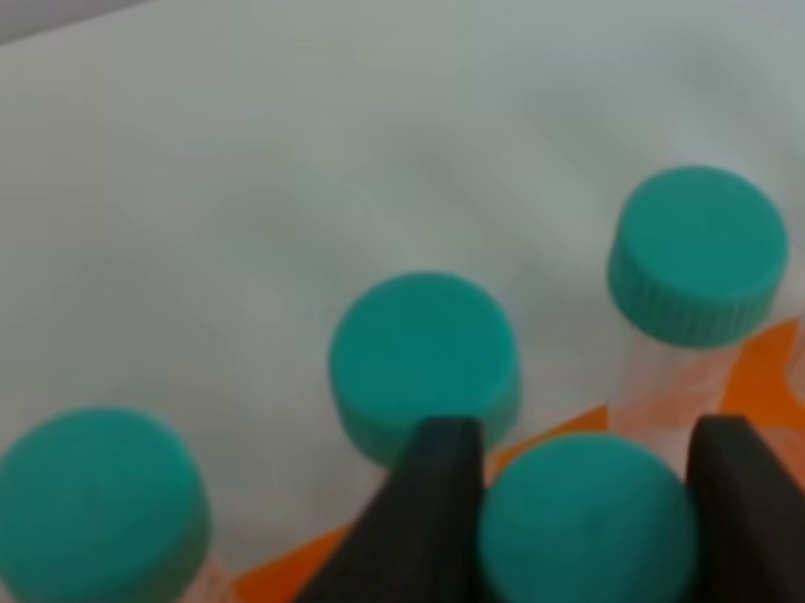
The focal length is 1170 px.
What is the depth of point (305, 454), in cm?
24.5
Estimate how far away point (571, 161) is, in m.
0.30
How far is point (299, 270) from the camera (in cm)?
27.2
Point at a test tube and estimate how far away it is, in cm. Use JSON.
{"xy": [586, 547], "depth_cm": 10.3}
